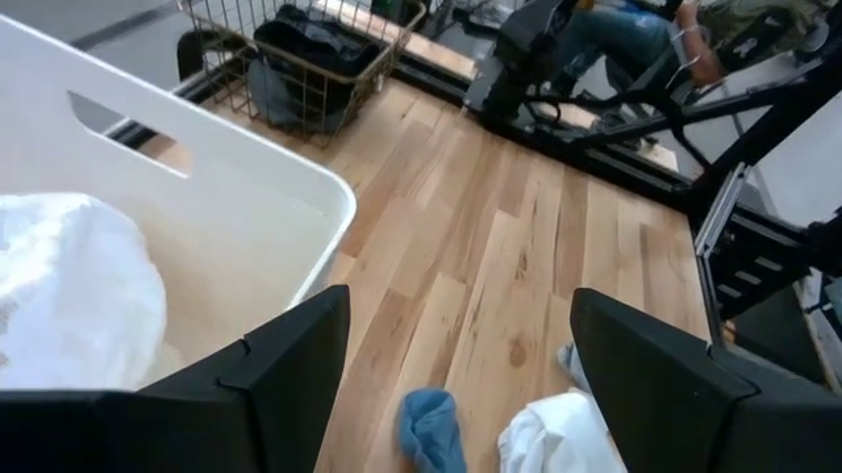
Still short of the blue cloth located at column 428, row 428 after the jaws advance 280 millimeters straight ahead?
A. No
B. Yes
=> A. No
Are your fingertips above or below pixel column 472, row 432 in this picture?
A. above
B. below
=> A. above
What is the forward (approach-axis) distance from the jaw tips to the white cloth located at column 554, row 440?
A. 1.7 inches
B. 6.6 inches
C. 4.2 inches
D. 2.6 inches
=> B. 6.6 inches
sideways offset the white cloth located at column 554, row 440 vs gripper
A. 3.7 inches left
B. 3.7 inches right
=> B. 3.7 inches right
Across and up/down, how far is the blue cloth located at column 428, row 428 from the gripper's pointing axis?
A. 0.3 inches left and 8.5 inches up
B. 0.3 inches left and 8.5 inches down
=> B. 0.3 inches left and 8.5 inches down
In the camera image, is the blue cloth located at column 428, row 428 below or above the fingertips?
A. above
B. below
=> B. below
